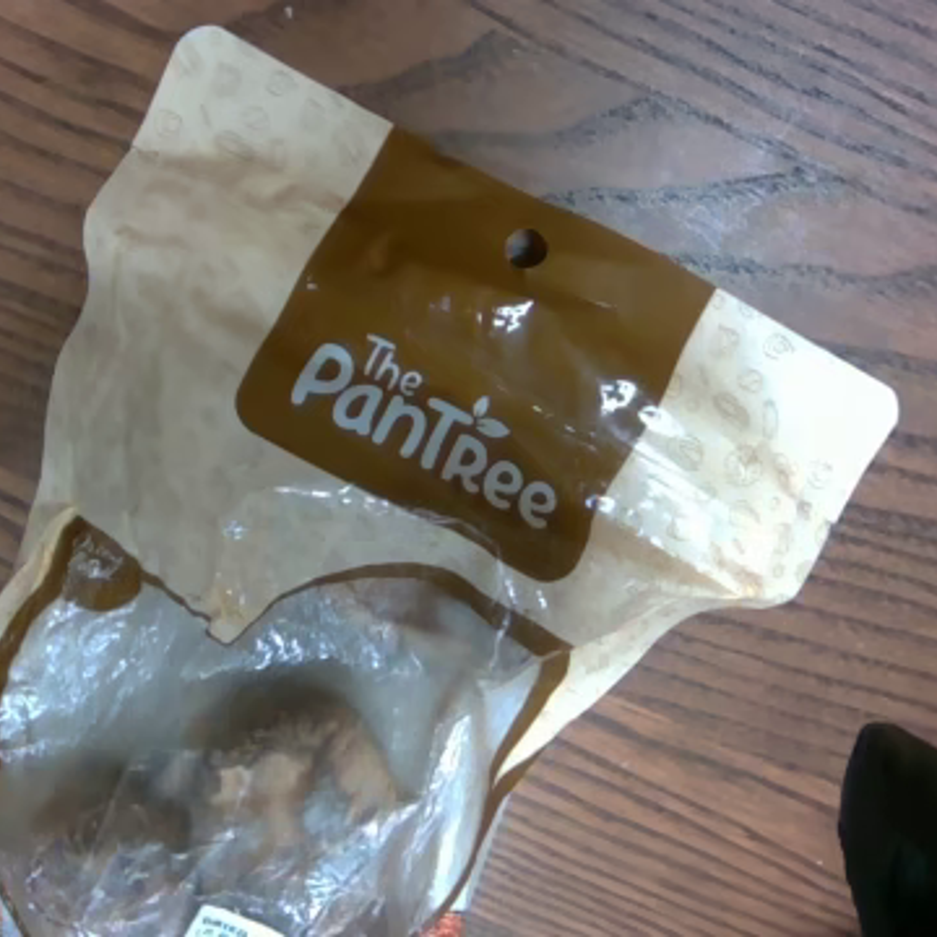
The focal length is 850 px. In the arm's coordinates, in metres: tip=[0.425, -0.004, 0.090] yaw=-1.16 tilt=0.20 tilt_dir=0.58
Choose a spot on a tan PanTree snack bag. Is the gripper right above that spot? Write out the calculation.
Tan PanTree snack bag: pixel (443, 446)
Going straight down, the gripper lands at: (397, 559)
Gap right in the picture ~ 0.008 m
Gap up in the picture ~ 0.021 m
Picture right, in the arm's axes = (cos(yaw), sin(yaw)) = (cos(-1.16), sin(-1.16)) = (0.399, -0.917)
Picture up, in the arm's axes = (-sin(yaw), cos(yaw)) = (0.917, 0.399)
Move = gap right * picture right + gap up * picture up = 0.008 * (0.399, -0.917) + 0.021 * (0.917, 0.399) = (0.022, 0.001) m
Target = tip + move = (0.425, -0.004) + (0.022, 0.001) = (0.447, -0.003) m
Distance to move = sqrt(0.022**2 + 0.001**2) = 0.022 m
Lined up (within 0.02 m)? 0.022 >= 0.02, so no
